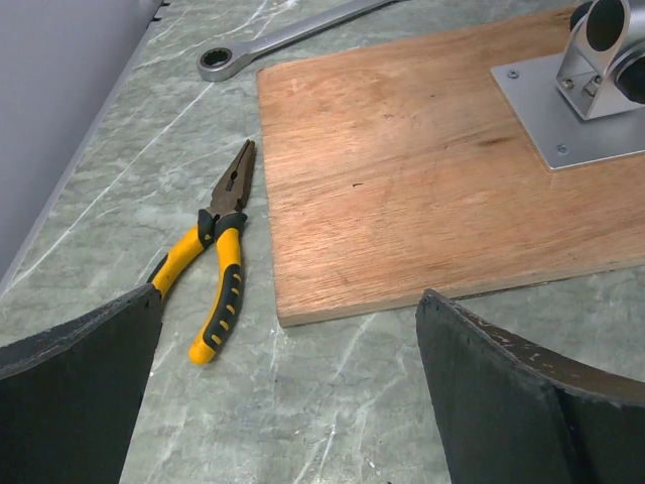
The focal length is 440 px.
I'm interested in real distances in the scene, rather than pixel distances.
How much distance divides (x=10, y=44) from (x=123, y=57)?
13.8 cm

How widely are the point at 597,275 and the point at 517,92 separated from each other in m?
0.134

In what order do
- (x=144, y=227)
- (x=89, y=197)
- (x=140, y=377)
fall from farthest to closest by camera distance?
(x=89, y=197)
(x=144, y=227)
(x=140, y=377)

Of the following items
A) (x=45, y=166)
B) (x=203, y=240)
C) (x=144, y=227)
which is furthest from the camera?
(x=45, y=166)

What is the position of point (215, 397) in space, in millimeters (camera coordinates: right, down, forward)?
(-56, 82, 225)

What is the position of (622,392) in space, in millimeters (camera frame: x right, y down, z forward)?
(45, 23, 67)

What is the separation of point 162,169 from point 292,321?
6.44 inches

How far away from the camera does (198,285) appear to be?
0.262 metres

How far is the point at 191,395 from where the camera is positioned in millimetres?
227

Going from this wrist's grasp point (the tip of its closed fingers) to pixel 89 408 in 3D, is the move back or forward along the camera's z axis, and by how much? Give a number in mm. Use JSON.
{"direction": "back", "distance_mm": 52}

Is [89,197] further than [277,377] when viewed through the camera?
Yes

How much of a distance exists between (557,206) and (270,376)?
185 mm

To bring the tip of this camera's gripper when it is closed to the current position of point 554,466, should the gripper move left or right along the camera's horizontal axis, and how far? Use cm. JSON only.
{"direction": "right", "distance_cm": 4.8}

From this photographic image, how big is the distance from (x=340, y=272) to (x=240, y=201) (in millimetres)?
87

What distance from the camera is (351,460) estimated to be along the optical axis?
20.2 centimetres

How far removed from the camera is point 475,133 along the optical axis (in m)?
0.286

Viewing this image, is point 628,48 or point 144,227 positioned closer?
point 628,48

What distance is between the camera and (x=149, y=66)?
395mm

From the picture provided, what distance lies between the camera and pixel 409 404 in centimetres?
21.3

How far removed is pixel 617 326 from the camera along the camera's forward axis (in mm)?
222

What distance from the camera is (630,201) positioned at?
0.246m

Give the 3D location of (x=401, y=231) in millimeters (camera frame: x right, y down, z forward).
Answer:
(45, -6, 252)

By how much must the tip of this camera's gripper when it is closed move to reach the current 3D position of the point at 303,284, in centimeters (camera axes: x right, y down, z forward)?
(0.1, 0.5, 9.3)

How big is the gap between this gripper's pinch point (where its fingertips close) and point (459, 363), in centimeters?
6.2

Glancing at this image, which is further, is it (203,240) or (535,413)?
(203,240)

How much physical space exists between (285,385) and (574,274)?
16.4cm

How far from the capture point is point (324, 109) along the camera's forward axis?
1.040 ft
